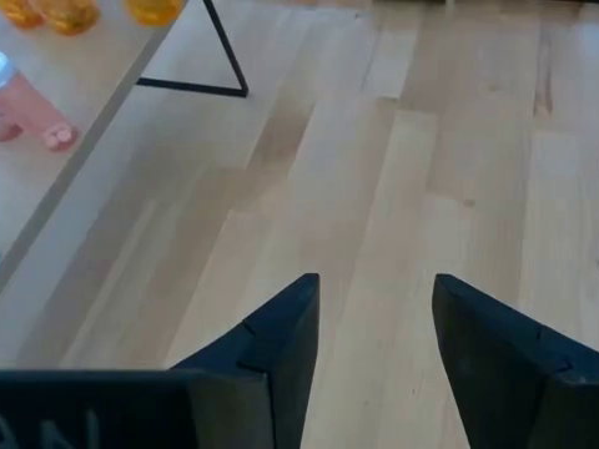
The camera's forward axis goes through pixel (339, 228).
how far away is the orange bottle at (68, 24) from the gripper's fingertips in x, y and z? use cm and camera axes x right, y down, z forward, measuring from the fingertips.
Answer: (-22.9, -18.3, 21.2)
